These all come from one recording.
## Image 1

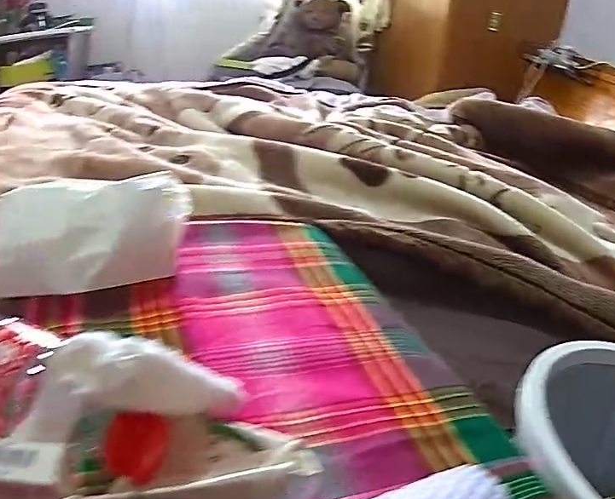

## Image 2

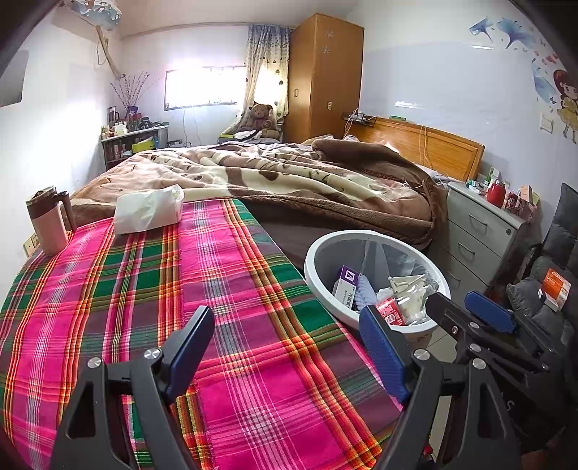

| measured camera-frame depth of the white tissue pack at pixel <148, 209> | 13.8 inches. |
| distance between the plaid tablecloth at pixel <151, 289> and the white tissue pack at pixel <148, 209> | 7.0 inches. |
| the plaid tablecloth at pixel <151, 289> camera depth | 9.9 inches. |
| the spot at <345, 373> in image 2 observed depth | 7.2 inches. |
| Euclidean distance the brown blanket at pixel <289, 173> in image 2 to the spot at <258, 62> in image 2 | 84.2 inches. |
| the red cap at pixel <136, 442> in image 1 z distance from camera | 7.4 inches. |
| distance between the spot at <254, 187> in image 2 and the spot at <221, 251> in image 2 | 19.3 inches. |
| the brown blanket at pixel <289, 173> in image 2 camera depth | 32.7 inches. |
